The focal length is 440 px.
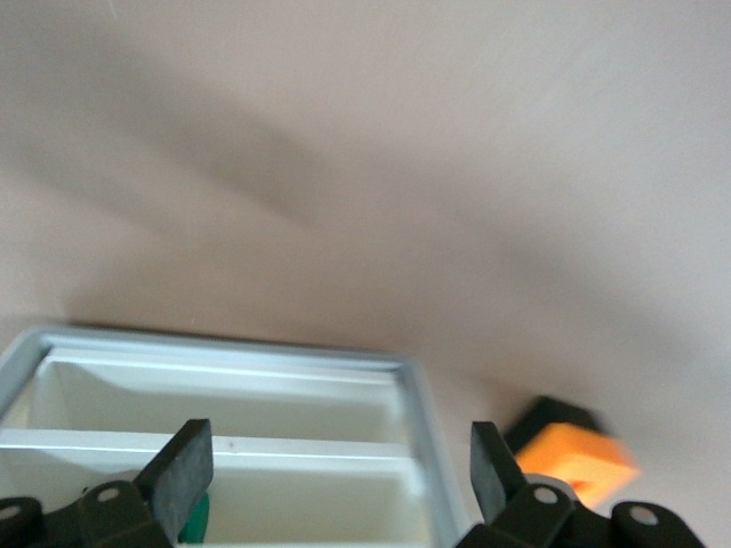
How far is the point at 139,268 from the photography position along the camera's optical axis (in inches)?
11.97

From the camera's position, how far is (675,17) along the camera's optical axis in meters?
0.245

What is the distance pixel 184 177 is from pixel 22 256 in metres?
0.126

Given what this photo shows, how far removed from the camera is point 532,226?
315 mm

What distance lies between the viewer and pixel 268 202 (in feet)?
0.938

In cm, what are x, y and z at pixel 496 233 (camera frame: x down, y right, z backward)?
(-3.2, 9.0, -31.5)

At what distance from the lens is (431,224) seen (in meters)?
0.306

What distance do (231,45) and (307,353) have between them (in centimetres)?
22.1

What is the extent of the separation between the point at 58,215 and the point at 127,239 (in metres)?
0.041

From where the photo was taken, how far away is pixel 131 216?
282 millimetres

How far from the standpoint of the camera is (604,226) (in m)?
0.320

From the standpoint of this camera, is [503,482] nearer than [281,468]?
Yes

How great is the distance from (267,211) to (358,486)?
0.201 m

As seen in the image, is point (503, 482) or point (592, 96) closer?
point (503, 482)

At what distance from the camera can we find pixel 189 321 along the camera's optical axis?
1.094 ft

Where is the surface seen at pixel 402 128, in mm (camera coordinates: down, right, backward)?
(-91, 20, -267)

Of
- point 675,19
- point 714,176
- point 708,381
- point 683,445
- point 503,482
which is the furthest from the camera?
point 683,445

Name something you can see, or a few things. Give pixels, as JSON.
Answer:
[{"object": "button", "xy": [197, 520]}]
